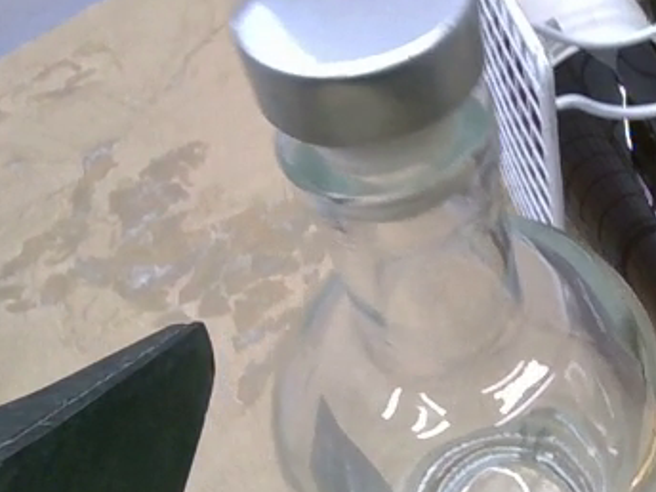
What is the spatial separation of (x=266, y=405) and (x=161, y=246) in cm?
11.4

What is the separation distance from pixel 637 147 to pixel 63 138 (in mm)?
339

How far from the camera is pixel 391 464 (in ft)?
0.542

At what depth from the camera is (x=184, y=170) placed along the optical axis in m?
0.465

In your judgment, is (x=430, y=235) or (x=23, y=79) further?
(x=23, y=79)

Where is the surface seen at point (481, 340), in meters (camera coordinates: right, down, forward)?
(0.029, 0.018, 0.151)

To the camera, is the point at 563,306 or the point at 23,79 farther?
the point at 23,79

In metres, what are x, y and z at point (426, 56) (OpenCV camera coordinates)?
(0.012, -0.024, 0.101)

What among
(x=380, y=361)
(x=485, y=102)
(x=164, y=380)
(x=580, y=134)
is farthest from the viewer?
(x=580, y=134)

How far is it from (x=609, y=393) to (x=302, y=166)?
8.9cm

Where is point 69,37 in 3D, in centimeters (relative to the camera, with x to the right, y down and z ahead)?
(-16.5, -13.8, 57.8)

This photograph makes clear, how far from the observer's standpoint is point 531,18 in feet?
1.128

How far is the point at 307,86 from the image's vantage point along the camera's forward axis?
0.340 ft

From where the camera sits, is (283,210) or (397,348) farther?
(283,210)

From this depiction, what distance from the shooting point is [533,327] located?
15.8 centimetres

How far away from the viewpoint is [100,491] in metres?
0.117

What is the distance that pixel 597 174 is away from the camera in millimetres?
307

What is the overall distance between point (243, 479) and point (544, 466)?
0.201 metres

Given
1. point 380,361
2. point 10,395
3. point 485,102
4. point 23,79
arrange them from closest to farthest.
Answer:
point 485,102 → point 380,361 → point 10,395 → point 23,79

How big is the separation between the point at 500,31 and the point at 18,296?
28.3cm

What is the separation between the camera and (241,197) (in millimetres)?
441

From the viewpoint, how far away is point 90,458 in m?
0.114

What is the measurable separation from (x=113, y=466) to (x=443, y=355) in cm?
5.9
